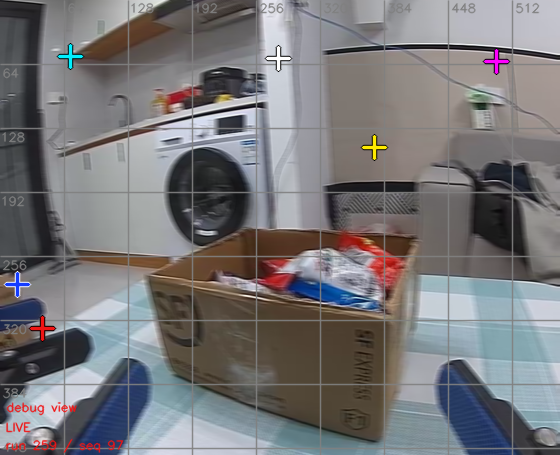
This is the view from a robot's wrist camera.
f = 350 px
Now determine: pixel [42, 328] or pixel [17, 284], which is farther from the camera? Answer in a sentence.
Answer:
My answer is pixel [42, 328].
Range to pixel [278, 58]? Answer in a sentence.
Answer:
Its depth is about 5.4 feet.
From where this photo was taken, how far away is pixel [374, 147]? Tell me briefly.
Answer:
Roughly 7.0 feet from the viewpoint.
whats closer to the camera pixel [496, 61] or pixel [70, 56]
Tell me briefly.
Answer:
Pixel [496, 61], it seems.
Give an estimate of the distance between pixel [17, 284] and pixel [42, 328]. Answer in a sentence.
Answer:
I'd say 1.1 feet.
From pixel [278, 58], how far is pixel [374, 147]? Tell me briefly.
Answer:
Looks like 2.9 feet.
